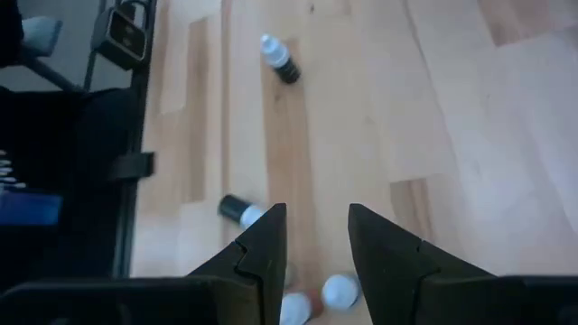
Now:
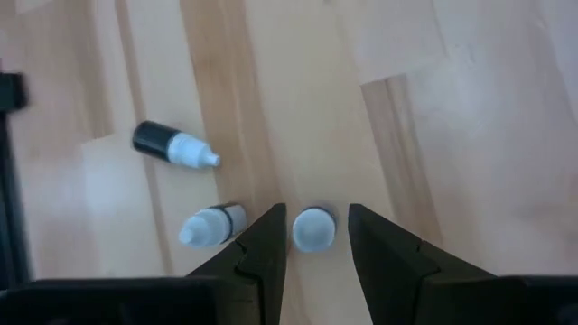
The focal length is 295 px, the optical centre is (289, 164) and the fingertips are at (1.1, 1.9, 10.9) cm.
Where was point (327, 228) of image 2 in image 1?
[351, 291]
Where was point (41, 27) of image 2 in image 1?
[173, 124]
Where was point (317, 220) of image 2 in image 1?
[343, 285]
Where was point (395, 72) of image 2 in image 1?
[417, 176]
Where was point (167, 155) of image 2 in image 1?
[240, 220]
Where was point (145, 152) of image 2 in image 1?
[225, 216]
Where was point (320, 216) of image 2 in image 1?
[347, 282]
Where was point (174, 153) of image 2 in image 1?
[245, 219]
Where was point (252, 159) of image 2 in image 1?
[301, 230]
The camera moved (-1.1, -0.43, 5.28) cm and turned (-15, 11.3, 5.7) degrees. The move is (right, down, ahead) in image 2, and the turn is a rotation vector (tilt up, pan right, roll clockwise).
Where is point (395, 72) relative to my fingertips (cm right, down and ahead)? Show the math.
In image 1: (417, 176)
Lens distortion: small
With the camera's turn undone = (417, 176) rotated by (15, -11.3, -5.7) degrees = (352, 90)
Parallax in x = 352 - 395 = -43 px
Pixels from centre = 352 - 289 = 63 px
Depth = (focal length × move right - pixels from centre × move ahead) / parallax = (295 × (-1.1) - 63 × 5.28) / (-43) = (-324.5 - 332.64) / (-43) = -657.14 / (-43) = 15.3 cm
Right of the camera = (x - centre x) × depth / focal length = (395 - 289) × 15.3 / 295 = 5.5 cm
Down from the camera = (y - centre y) × depth / focal length = (72 - 164) × 15.3 / 295 = -4.8 cm
From the fingertips = (right, down, depth) - fingertips = (5.5, -4.8, 15.3) - (1.1, 1.9, 10.9) = (4.4, -6.7, 4.4) cm
Between the fingers? no
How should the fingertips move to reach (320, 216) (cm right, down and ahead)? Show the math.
In image 1: (347, 282)
Lens distortion: small
With the camera's turn undone = (347, 282) rotated by (15, -11.3, -5.7) degrees = (293, 195)
Parallax in x = 293 - 320 = -27 px
Pixels from centre = 293 - 289 = 4 px
Depth = (focal length × move right - pixels from centre × move ahead) / parallax = (295 × (-1.1) - 4 × 5.28) / (-27) = (-324.5 - 21.12) / (-27) = -345.62 / (-27) = 12.8 cm
Right of the camera = (x - centre x) × depth / focal length = (320 - 289) × 12.8 / 295 = 1.3 cm
Down from the camera = (y - centre y) × depth / focal length = (216 - 164) × 12.8 / 295 = 2.3 cm
From the fingertips = (right, down, depth) - fingertips = (1.3, 2.3, 12.8) - (1.1, 1.9, 10.9) = (0.2, 0.4, 1.9) cm
Between the fingers? no
